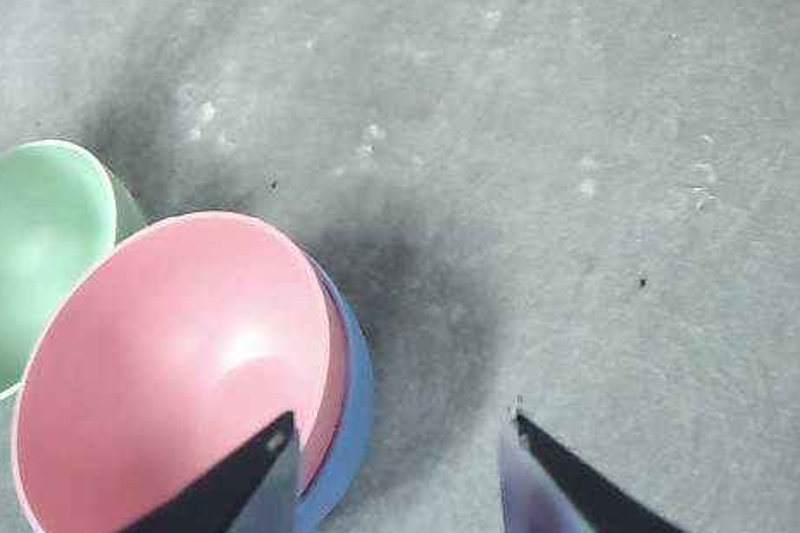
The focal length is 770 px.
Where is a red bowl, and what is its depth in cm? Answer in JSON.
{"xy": [164, 369], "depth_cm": 38.3}
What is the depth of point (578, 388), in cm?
33.7
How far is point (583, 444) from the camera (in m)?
0.329
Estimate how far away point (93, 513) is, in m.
0.323
